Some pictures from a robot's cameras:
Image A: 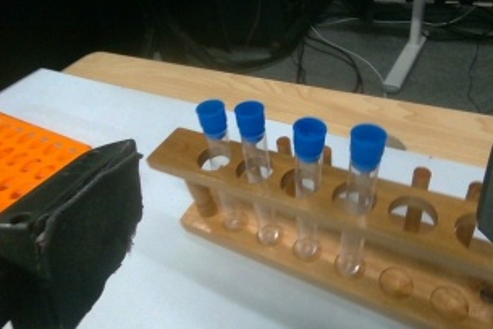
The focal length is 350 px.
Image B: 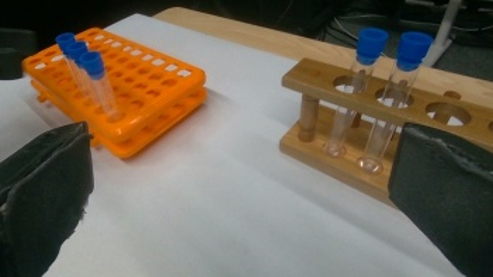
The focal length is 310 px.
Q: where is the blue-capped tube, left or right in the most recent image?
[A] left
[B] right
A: A
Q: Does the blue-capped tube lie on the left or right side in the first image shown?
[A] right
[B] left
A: A
